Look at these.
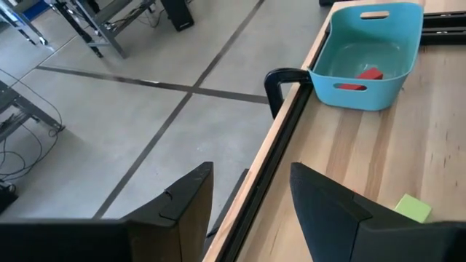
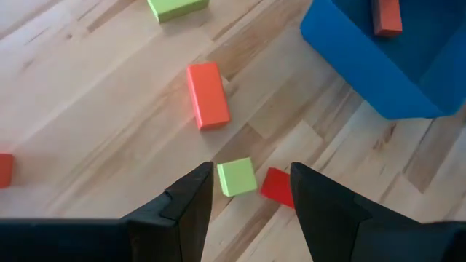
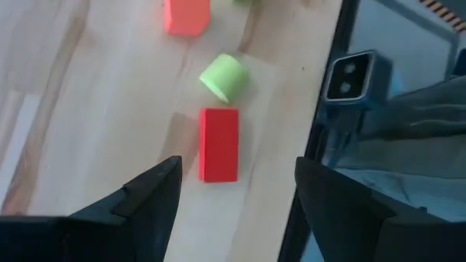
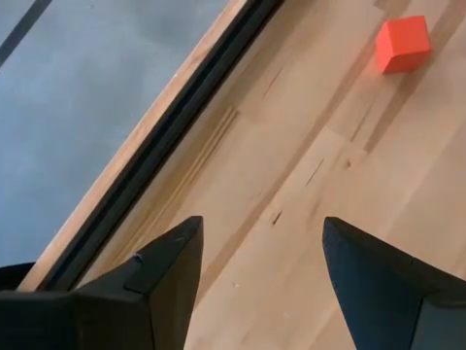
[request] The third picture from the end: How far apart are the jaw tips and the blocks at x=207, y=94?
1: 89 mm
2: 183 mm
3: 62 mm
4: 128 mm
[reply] 4
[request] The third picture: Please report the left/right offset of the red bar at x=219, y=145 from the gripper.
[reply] Left: 11 mm
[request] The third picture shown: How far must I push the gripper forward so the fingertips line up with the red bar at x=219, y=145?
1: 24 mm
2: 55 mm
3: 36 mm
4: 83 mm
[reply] 4
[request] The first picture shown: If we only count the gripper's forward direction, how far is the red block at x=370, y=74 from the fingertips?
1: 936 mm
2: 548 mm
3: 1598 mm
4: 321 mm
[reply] 4
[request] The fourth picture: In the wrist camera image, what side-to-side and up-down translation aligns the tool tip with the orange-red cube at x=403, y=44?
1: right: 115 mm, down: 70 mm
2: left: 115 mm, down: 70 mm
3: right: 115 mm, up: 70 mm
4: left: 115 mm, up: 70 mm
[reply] 3
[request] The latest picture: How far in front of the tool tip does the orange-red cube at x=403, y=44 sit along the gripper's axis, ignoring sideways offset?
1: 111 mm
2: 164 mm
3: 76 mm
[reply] 2
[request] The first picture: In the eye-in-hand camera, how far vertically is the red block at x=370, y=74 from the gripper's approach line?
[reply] Up: 14 mm
